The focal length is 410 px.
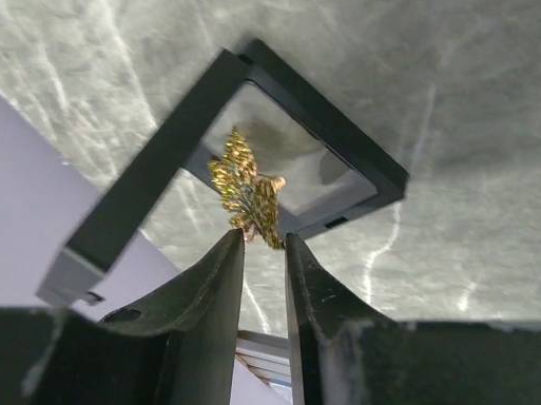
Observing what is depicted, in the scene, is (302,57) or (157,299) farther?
(302,57)

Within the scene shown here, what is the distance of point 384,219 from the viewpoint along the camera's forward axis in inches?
6.40

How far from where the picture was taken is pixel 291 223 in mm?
185

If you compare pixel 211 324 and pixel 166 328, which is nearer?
pixel 166 328

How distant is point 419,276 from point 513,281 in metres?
0.038

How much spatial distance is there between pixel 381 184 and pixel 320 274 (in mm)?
53

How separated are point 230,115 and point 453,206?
0.085m

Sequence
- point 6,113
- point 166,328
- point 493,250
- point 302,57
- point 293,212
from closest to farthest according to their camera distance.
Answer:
point 166,328, point 302,57, point 493,250, point 293,212, point 6,113

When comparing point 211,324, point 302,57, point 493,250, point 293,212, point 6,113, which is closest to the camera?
point 211,324

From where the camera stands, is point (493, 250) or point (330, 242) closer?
point (493, 250)

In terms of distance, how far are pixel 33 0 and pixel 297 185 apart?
11.8 centimetres

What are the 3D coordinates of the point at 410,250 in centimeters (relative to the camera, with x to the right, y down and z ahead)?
(5.9, 2.0, 17.2)

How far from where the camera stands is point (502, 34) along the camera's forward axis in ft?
0.302

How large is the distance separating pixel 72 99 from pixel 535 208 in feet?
0.616

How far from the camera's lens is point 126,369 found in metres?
0.049

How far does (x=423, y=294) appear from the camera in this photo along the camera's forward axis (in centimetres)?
19.4

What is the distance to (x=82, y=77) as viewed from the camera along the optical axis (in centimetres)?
16.8

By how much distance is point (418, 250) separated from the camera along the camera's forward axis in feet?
0.556

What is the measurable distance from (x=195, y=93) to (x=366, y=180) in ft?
0.222

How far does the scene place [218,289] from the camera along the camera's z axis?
0.092 metres

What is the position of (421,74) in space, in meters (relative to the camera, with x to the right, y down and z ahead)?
(0.041, -0.034, 0.108)

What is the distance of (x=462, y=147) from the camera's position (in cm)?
12.1

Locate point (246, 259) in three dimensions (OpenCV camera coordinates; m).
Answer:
(-0.014, 0.033, 0.241)
